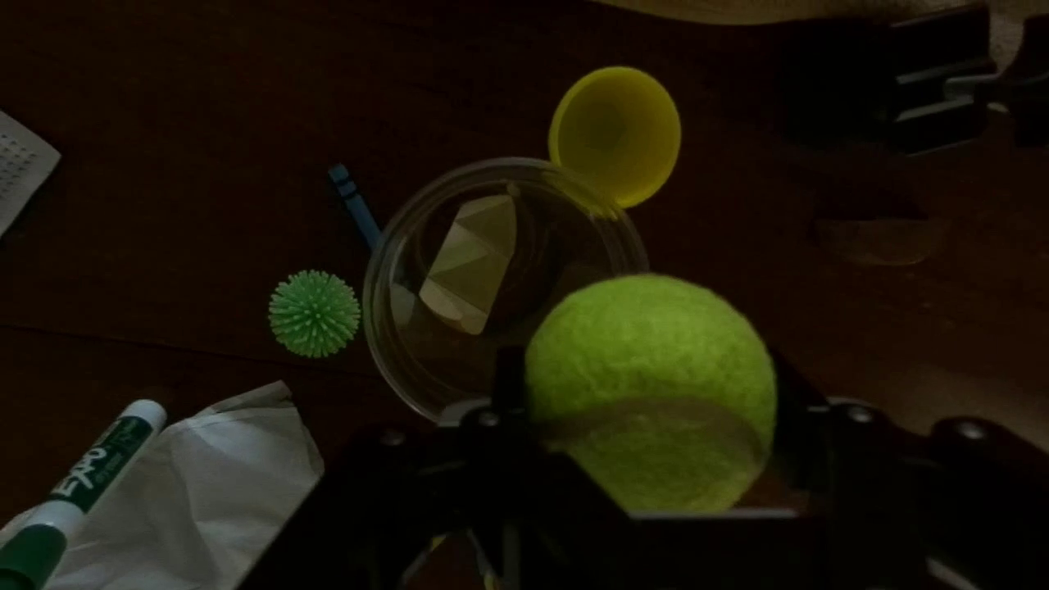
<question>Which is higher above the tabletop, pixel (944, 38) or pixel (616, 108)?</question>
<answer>pixel (944, 38)</answer>
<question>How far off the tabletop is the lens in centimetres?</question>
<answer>about 29.3 centimetres</answer>
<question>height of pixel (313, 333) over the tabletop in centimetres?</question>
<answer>about 2.6 centimetres</answer>
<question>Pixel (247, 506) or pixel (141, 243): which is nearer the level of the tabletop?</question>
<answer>pixel (141, 243)</answer>
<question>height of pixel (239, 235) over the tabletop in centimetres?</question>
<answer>about 0.0 centimetres</answer>
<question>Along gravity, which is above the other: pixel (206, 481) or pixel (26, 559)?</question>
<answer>pixel (26, 559)</answer>
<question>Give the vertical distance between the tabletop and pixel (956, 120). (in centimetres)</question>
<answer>about 6.4 centimetres</answer>
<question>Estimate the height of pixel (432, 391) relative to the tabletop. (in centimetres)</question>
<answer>about 10.3 centimetres</answer>
